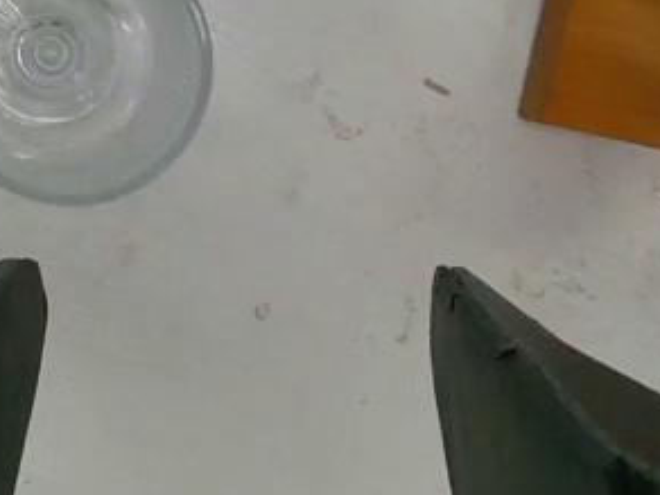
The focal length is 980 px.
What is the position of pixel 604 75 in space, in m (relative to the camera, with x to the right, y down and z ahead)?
(0.107, -0.068, 0.385)

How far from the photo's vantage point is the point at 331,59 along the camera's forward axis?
367 mm

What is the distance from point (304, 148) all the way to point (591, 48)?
0.388 feet

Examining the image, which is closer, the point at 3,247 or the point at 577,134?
the point at 3,247

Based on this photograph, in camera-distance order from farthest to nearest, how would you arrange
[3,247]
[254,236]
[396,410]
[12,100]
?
[396,410] > [254,236] > [3,247] > [12,100]

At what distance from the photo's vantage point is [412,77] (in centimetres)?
37.9

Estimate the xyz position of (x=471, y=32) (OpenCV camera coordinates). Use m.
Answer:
(0.055, -0.085, 0.383)

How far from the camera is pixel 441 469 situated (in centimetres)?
42.0

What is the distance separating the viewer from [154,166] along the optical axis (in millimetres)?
240

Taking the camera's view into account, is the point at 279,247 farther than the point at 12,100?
Yes

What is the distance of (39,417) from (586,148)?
24.3 centimetres

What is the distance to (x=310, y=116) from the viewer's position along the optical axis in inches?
14.52

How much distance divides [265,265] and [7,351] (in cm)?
24.5

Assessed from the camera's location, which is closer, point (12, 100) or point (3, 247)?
point (12, 100)

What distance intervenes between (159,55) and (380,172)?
16.2cm

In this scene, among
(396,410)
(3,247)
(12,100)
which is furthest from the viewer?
(396,410)

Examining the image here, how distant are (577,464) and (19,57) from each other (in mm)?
180

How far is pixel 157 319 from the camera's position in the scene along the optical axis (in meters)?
0.366

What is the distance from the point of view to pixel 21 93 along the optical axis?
225 millimetres

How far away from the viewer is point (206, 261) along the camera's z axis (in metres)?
0.367

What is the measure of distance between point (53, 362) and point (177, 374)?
0.047 meters

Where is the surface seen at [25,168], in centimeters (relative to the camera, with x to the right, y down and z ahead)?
(-7.3, -1.9, 22.9)

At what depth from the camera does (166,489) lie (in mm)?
381
